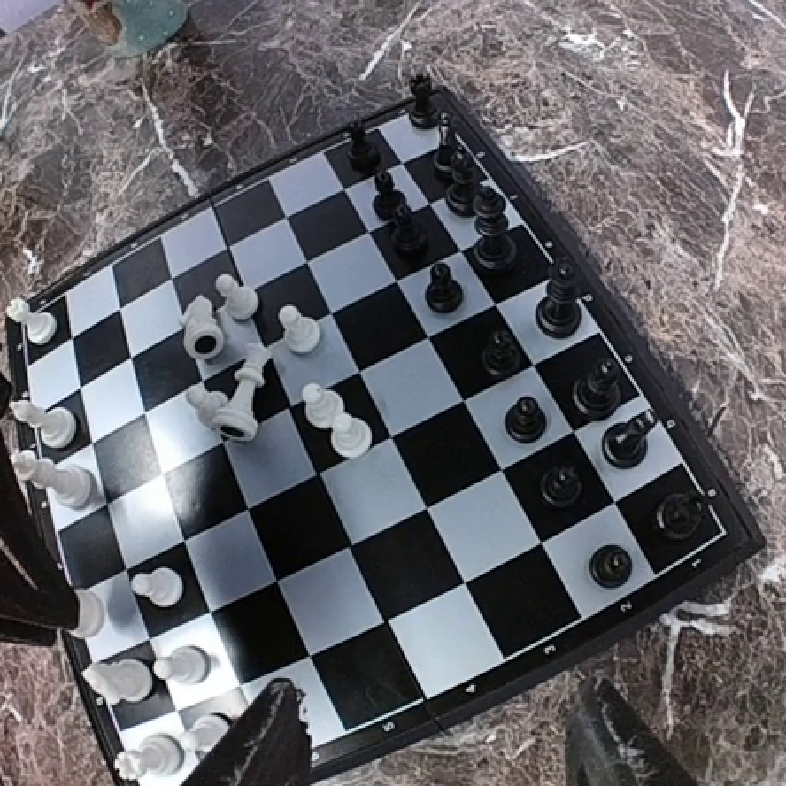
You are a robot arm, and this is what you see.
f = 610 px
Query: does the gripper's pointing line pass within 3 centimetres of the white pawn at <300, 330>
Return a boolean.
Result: false
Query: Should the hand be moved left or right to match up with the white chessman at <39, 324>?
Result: left
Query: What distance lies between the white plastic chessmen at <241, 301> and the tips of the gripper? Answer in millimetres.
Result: about 208 millimetres
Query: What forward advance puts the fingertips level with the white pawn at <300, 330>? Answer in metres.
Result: about 0.174 metres
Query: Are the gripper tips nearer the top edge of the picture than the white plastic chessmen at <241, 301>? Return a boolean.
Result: false
